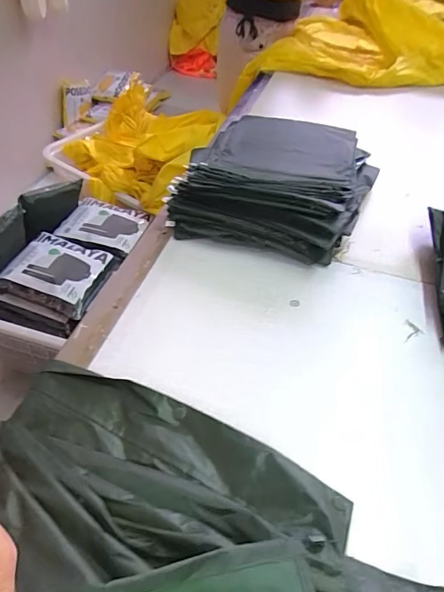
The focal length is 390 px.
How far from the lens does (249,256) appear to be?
659 mm

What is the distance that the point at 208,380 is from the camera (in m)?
0.51

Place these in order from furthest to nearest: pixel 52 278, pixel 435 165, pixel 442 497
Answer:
pixel 435 165 > pixel 52 278 > pixel 442 497

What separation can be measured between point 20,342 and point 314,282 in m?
0.91

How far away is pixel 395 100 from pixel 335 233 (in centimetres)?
87.7

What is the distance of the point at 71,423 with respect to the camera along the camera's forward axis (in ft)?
1.45

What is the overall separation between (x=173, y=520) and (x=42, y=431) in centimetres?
17.6

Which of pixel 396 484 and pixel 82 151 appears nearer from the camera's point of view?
pixel 396 484

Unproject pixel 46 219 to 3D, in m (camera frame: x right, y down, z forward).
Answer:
(-0.574, -0.251, 1.285)

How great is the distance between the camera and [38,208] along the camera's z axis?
126.5cm

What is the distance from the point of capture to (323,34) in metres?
1.58

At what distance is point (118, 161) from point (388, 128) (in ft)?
3.32

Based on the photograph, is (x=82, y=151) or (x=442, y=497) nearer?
(x=442, y=497)

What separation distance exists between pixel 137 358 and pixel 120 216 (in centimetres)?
84.9

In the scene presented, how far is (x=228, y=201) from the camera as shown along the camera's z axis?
65.7cm

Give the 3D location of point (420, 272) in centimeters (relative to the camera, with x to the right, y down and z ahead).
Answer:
(32.6, -3.9, 64.4)

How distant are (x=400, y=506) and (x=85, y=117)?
2.18 m

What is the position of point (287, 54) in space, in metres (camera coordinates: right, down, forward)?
(0.207, -0.765, 1.240)

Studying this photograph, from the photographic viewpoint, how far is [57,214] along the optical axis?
1283mm

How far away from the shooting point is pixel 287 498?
0.40 m

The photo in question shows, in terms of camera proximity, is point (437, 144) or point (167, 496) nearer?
point (167, 496)

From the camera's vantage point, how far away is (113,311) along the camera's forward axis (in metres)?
0.57

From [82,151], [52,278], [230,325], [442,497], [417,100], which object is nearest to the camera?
[442,497]
